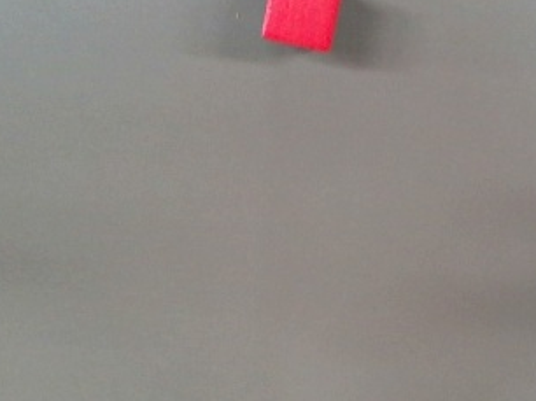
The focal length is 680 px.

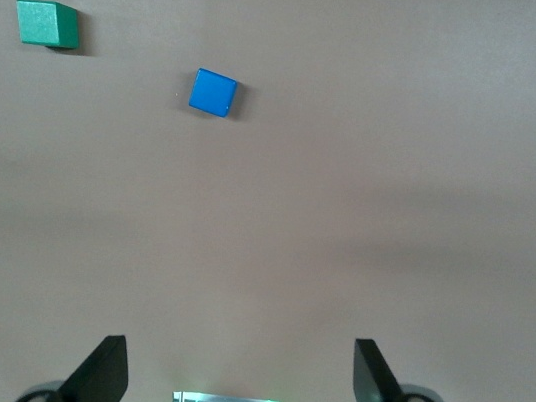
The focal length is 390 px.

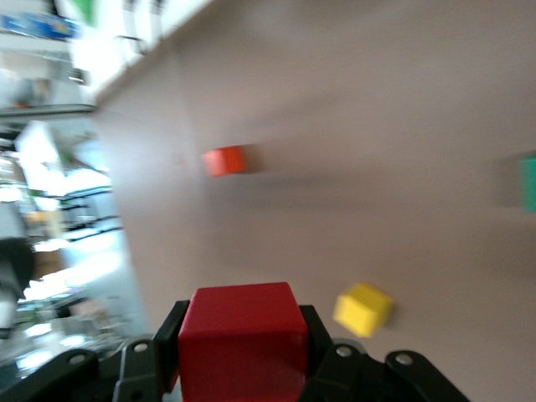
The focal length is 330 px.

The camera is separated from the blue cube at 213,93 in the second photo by 49.7 cm.
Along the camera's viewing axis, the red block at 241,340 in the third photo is 12.6 cm out.
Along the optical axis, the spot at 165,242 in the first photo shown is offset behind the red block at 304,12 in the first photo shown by 14.1 cm.
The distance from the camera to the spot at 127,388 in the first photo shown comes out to 69.5 cm.
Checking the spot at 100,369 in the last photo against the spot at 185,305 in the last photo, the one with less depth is the spot at 100,369 in the last photo.
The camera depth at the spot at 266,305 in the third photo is 14.7 cm.
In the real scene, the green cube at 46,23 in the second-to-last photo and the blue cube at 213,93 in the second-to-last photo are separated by 21.8 cm, point to point.
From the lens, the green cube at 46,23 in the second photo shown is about 47.4 cm away.
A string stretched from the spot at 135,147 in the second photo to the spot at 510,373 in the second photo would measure 74.5 cm.
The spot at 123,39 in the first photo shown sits 60.3 cm from the camera.
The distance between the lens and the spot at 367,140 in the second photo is 56.3 cm.
